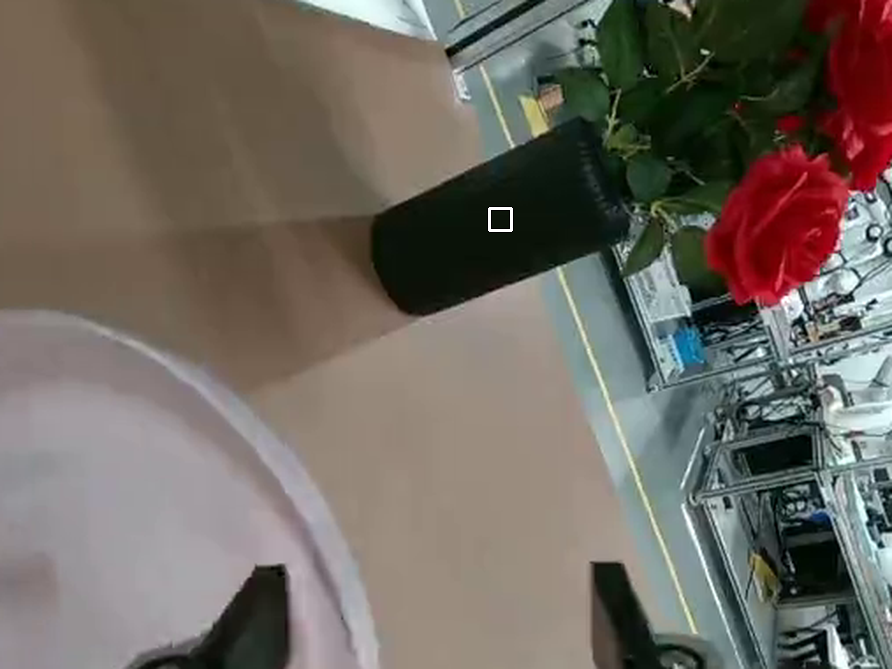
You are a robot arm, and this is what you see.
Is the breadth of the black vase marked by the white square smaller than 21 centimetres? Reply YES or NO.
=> YES
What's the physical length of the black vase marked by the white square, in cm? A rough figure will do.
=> about 21 centimetres
